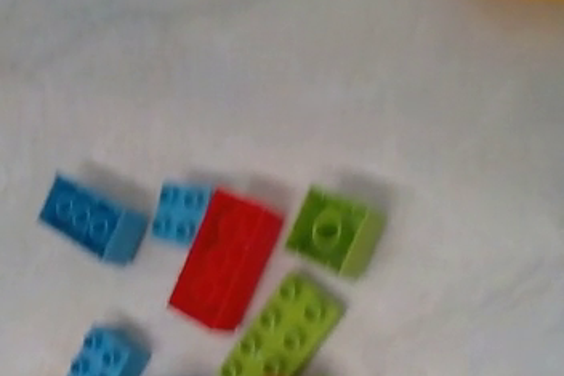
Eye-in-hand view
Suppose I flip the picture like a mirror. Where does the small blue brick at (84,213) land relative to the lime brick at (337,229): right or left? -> right
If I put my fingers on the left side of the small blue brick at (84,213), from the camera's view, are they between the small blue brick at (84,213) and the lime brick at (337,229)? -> no
